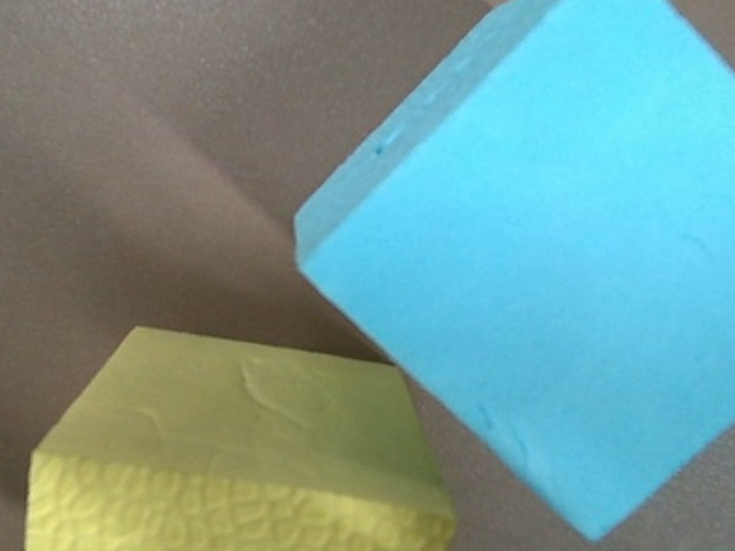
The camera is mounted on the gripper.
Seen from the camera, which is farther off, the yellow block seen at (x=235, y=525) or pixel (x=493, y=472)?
Pixel (x=493, y=472)
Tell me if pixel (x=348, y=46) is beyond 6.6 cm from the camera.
Yes
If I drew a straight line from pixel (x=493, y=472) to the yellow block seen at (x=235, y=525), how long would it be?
8.9 cm
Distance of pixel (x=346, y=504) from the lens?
10.2 cm
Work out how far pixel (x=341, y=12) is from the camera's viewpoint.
15.0 cm
